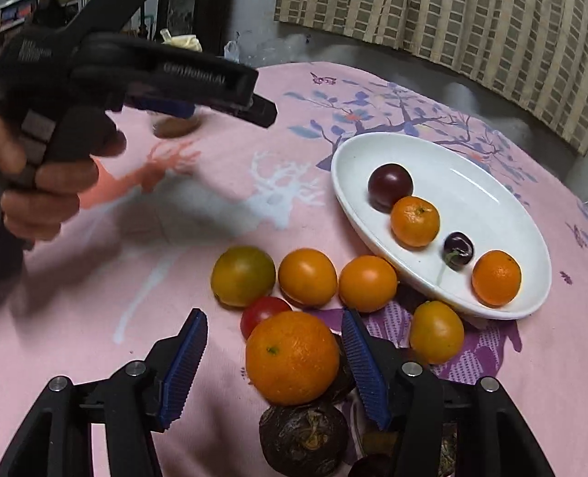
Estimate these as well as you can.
Which is farther from the spot the photo was taken from, point (60, 238) or point (216, 142)? Point (216, 142)
What is the distance between the camera and point (401, 360) (cm)? 8.3 cm
How far into the scene is point (65, 241), counting from the camera (cm)? 18.3 cm
depth check: point (486, 94) vs point (354, 292), which is farther Point (486, 94)
